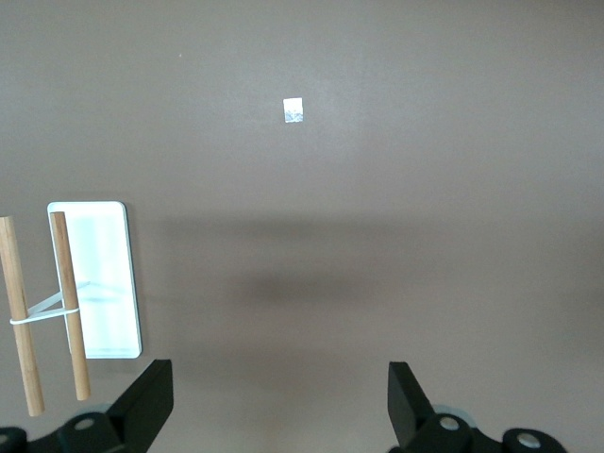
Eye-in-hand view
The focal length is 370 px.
1. quick check: point (289, 419) or point (79, 358) closer to cam?
Point (79, 358).
2. What depth would a depth sensor at the camera report for point (228, 258)?
52.7 centimeters.
3. How far apart, point to point, are point (279, 26) and the tray at (99, 274)?
42.4 centimeters.
4. The tray at (99, 274) is how far from the camera?
52.8 centimeters.
5. Is point (130, 335) at a shallower depth than point (279, 26)? True or false?
False.
6. which one closer to camera, the small white tag at (293, 109) or point (511, 398)?
The small white tag at (293, 109).
